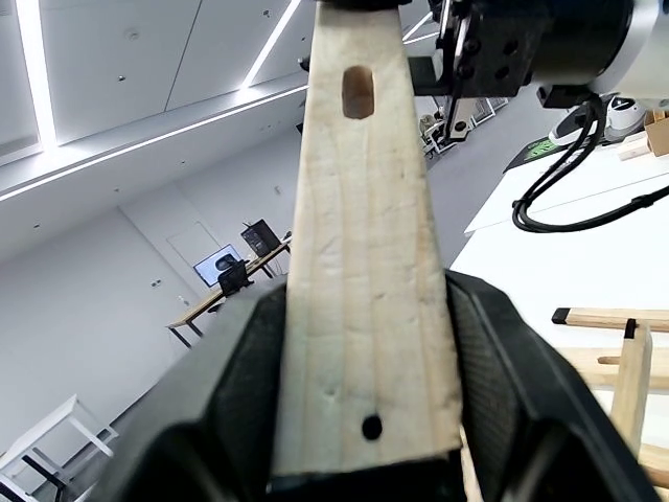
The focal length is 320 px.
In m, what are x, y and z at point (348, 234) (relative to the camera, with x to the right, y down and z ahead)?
(0.000, -0.009, 0.085)

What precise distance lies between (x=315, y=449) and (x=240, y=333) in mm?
29

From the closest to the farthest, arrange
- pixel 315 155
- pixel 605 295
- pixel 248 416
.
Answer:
pixel 248 416, pixel 315 155, pixel 605 295

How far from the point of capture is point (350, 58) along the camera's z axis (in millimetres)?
115

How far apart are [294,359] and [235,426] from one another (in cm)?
1.9

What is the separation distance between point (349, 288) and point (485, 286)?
0.105 feet

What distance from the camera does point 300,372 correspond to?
71mm

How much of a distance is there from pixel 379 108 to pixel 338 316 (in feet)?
0.236

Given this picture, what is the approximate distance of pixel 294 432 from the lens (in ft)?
0.220

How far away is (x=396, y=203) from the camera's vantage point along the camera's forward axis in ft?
0.292

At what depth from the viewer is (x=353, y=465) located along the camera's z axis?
2.50 inches

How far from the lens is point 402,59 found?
4.46 inches

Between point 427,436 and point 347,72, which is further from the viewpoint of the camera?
point 347,72

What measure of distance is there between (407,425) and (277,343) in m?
0.033

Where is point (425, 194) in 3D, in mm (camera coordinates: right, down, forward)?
(22, -21, 91)

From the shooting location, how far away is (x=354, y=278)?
79 millimetres

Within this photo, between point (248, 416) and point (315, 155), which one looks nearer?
point (248, 416)

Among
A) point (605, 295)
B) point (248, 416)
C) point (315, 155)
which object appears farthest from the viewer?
point (605, 295)

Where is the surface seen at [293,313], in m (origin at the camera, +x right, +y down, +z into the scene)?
(-0.013, 0.011, 0.077)

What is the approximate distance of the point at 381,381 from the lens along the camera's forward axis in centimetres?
6.9

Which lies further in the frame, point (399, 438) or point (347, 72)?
point (347, 72)

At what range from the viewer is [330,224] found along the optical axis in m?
0.087
